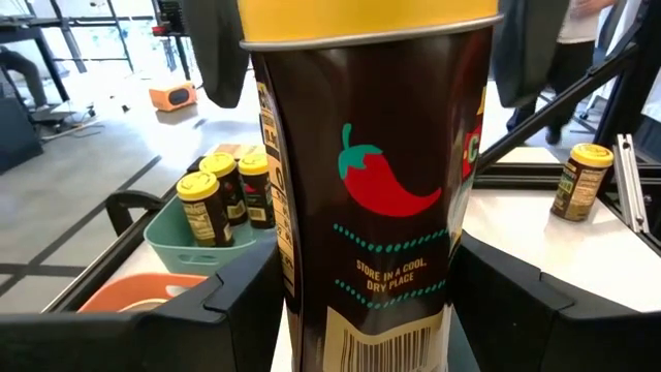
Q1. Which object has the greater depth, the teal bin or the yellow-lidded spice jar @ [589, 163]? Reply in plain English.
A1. It would be the yellow-lidded spice jar.

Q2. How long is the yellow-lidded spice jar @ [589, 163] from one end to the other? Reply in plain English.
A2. Somewhere around 11.2 cm.

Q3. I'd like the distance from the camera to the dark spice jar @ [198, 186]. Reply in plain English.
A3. Somewhere near 41.1 cm.

